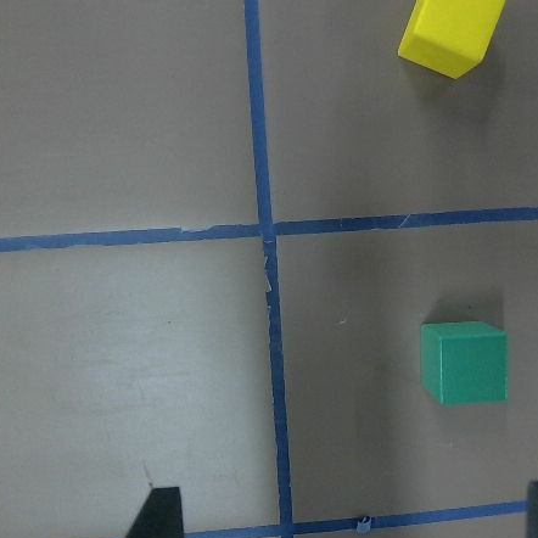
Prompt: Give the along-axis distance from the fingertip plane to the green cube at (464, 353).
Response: Approx. 23.2 centimeters.

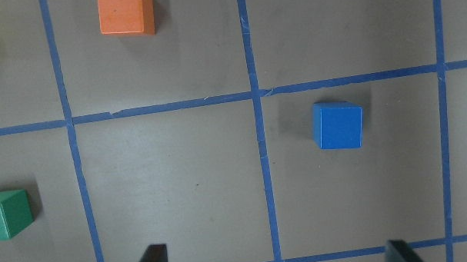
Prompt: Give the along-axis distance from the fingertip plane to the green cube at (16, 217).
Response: Approx. 28.7 centimeters.

